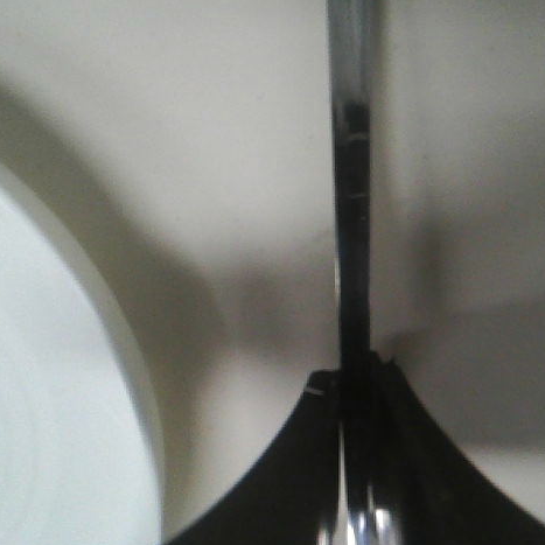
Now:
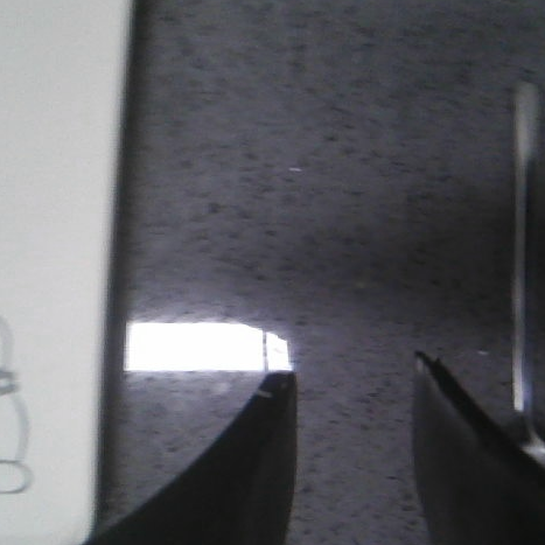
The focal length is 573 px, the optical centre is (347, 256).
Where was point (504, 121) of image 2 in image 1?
out of view
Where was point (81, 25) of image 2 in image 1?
out of view
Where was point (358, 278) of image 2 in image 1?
out of view
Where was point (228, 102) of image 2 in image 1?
out of view
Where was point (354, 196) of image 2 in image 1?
out of view
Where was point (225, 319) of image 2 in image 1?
out of view
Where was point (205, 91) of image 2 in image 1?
out of view
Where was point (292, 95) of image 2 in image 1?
out of view
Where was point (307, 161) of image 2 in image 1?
out of view
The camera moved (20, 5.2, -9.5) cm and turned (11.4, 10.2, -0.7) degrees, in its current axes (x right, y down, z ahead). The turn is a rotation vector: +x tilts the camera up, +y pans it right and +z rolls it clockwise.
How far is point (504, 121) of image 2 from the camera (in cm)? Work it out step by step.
Match in image 1: out of view, so can't triangulate
Depth by eye ~ 23.1 cm
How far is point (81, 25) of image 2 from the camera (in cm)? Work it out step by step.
Match in image 1: out of view, so can't triangulate
Depth by eye ~ 21.9 cm
